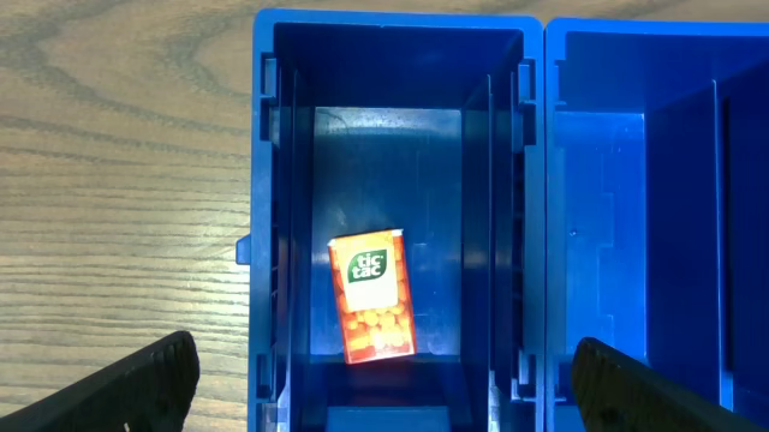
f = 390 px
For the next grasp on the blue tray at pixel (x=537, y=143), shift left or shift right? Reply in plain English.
The side of the gripper that the blue tray at pixel (x=537, y=143) is on is the right.
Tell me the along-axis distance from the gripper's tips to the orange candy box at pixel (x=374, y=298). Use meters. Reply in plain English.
The axial distance from the jaws to the orange candy box at pixel (x=374, y=298) is 0.081 m.
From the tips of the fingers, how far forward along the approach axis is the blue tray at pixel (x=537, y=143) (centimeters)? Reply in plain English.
The fingertips would come level with the blue tray at pixel (x=537, y=143) after a forward move of 6.0 cm.
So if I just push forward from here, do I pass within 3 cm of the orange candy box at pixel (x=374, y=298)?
no
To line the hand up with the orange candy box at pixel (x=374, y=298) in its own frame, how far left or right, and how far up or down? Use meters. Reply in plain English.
Aligning the claw with the orange candy box at pixel (x=374, y=298) in the gripper frame takes 0.007 m to the left and 0.045 m down.
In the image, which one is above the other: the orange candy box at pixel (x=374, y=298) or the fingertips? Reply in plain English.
In the image, the orange candy box at pixel (x=374, y=298) is above the fingertips.
